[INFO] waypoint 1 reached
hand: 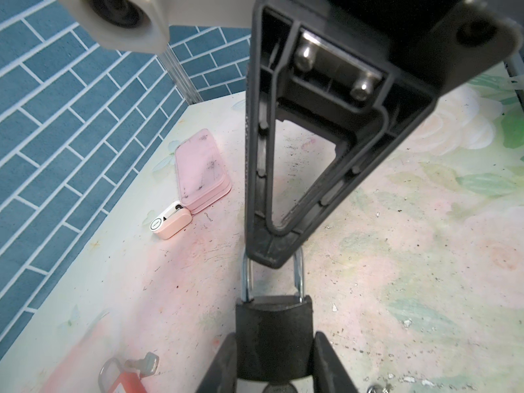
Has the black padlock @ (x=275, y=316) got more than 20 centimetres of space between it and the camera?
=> Nope
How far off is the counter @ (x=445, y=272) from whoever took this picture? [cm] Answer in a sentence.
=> Along the camera's viewing axis, the counter @ (x=445, y=272) is 19.0 centimetres out.
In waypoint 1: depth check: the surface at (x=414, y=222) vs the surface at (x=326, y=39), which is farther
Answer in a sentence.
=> Of the surface at (x=414, y=222) and the surface at (x=326, y=39), the camera is farther from the surface at (x=414, y=222).
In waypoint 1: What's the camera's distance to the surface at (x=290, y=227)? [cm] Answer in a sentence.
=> Measured from the camera, the surface at (x=290, y=227) is 8.4 centimetres away.
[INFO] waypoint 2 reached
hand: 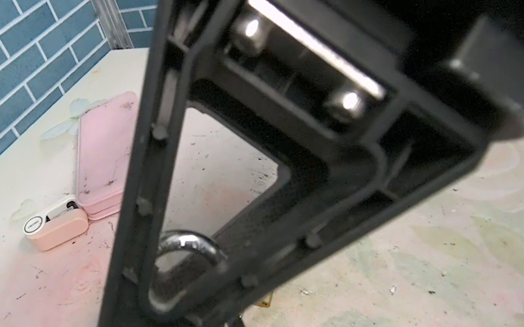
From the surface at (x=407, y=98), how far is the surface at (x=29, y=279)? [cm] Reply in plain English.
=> Straight-line distance, the surface at (x=407, y=98) to the surface at (x=29, y=279): 38.9 centimetres.
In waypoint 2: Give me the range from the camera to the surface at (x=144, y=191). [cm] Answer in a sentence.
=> The distance from the camera to the surface at (x=144, y=191) is 7.1 centimetres.
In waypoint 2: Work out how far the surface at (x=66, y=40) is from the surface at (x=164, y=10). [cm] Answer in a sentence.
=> Going straight from the surface at (x=66, y=40) to the surface at (x=164, y=10) covers 71.5 centimetres.
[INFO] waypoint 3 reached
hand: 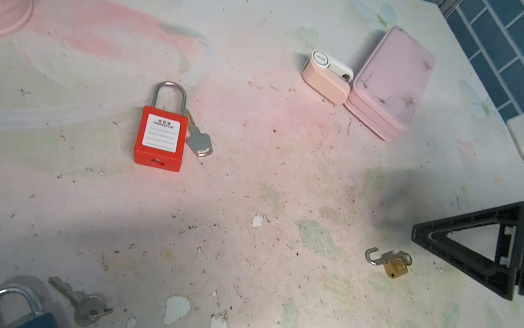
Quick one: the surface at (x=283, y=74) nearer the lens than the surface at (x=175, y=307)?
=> Nope
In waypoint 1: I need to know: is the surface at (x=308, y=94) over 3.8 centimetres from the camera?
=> Yep
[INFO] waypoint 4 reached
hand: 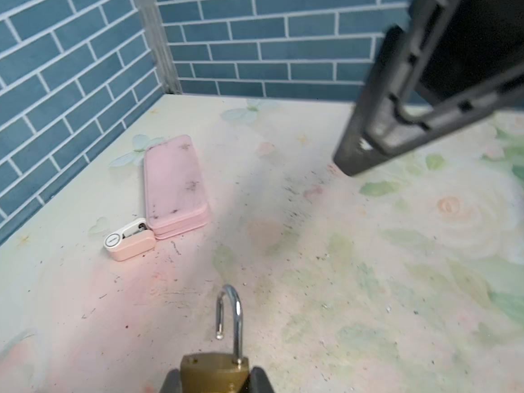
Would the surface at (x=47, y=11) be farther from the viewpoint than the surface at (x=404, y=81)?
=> Yep
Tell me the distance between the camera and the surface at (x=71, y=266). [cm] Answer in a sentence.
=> The distance between the camera and the surface at (x=71, y=266) comes out to 39.8 centimetres.
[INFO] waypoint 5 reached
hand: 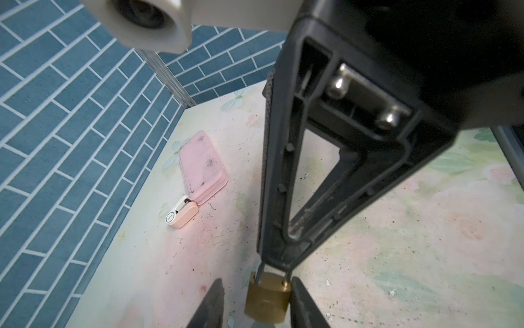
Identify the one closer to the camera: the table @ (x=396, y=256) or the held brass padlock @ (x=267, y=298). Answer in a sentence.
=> From the camera's viewpoint, the closer of the table @ (x=396, y=256) and the held brass padlock @ (x=267, y=298) is the held brass padlock.
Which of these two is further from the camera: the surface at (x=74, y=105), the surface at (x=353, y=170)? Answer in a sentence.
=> In this photo, of the surface at (x=74, y=105) and the surface at (x=353, y=170), the more distant one is the surface at (x=74, y=105).
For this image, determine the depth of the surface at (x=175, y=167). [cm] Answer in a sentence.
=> The distance from the camera to the surface at (x=175, y=167) is 51.3 centimetres.
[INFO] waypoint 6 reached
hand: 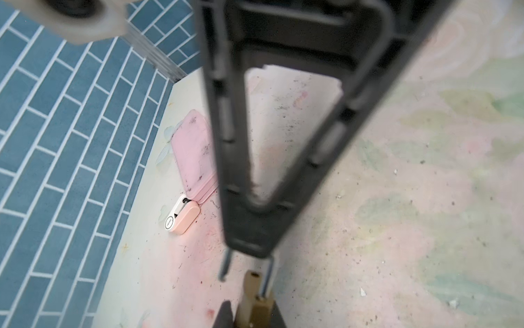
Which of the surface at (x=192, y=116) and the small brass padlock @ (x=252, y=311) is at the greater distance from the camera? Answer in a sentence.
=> Of the surface at (x=192, y=116) and the small brass padlock @ (x=252, y=311), the more distant from the viewpoint is the surface at (x=192, y=116).
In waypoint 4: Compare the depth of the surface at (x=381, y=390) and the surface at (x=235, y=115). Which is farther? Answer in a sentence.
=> As for the surface at (x=381, y=390) and the surface at (x=235, y=115), the farther away is the surface at (x=235, y=115).
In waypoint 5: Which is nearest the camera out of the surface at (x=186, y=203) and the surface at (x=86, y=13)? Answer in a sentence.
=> Of the two, the surface at (x=186, y=203) and the surface at (x=86, y=13), the one nearest the camera is the surface at (x=186, y=203).
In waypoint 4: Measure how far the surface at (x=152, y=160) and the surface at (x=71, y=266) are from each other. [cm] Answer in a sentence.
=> The actual distance between the surface at (x=152, y=160) and the surface at (x=71, y=266) is close to 19.9 centimetres.
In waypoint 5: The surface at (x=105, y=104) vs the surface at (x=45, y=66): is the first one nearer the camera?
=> Nope
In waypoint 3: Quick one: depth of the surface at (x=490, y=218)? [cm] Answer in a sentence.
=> The surface at (x=490, y=218) sits 20.8 centimetres from the camera.
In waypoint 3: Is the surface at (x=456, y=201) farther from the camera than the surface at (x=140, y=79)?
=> Yep
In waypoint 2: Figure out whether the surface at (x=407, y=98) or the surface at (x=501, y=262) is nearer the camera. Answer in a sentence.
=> Weighing the surface at (x=501, y=262) against the surface at (x=407, y=98) for camera distance, the nearer is the surface at (x=407, y=98).
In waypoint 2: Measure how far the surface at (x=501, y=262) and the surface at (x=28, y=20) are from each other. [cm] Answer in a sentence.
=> The vector from the surface at (x=501, y=262) to the surface at (x=28, y=20) has a length of 69.1 centimetres.
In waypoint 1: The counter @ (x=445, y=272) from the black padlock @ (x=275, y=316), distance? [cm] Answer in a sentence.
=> The real-world distance between the counter @ (x=445, y=272) and the black padlock @ (x=275, y=316) is approximately 19.9 centimetres.
